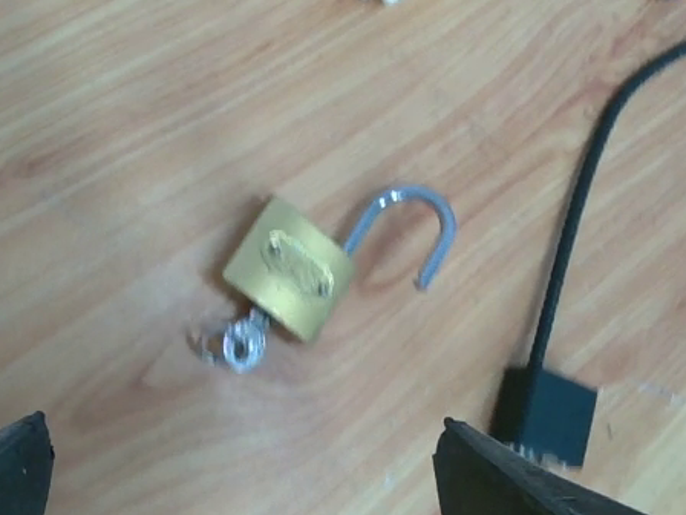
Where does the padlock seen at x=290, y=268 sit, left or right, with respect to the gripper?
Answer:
right
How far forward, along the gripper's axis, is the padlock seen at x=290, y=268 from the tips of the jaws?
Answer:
6.7 cm
